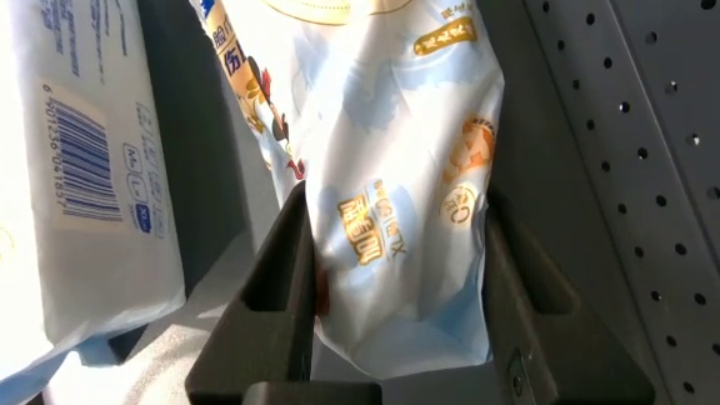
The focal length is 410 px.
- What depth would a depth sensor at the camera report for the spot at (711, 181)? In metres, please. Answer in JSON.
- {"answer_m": 0.180}
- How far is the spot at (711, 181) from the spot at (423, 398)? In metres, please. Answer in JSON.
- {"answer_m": 0.165}
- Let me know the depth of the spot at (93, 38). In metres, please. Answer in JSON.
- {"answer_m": 0.121}
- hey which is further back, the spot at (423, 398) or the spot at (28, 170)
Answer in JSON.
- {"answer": "spot at (423, 398)"}
